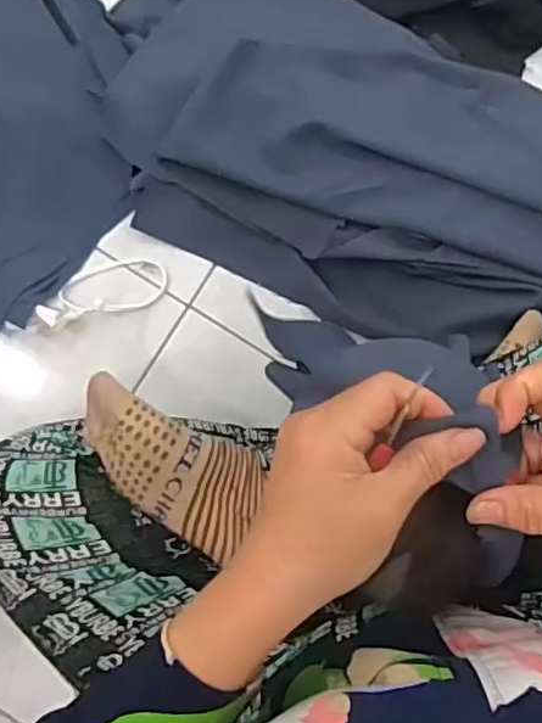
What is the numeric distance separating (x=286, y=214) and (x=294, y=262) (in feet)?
0.135

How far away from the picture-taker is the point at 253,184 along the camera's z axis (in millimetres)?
611

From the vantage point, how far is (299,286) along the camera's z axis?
0.625 metres

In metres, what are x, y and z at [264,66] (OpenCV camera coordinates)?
(-0.004, -0.254, 0.614)

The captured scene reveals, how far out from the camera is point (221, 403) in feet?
2.069

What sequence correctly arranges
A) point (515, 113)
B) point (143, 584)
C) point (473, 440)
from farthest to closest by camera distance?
point (515, 113), point (143, 584), point (473, 440)

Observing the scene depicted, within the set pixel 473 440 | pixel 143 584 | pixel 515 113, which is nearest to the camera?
pixel 473 440

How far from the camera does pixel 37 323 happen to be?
24.76 inches

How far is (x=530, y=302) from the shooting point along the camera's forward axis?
602 millimetres

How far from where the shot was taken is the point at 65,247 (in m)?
0.674

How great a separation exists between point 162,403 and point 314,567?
377 millimetres

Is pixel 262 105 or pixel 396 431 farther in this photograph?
pixel 262 105

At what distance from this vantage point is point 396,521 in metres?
0.279

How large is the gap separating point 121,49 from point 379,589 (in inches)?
20.21

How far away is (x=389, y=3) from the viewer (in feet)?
2.081

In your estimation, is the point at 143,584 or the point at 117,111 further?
the point at 117,111

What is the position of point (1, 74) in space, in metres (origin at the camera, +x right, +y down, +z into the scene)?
(-0.243, -0.259, 0.659)

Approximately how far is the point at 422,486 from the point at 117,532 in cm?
27.5

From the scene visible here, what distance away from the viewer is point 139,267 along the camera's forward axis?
0.644 meters

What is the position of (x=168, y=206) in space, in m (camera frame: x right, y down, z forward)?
(-0.090, -0.137, 0.631)

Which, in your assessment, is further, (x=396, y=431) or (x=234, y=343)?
(x=234, y=343)

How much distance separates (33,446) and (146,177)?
259 mm

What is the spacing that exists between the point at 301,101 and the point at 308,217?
95 millimetres
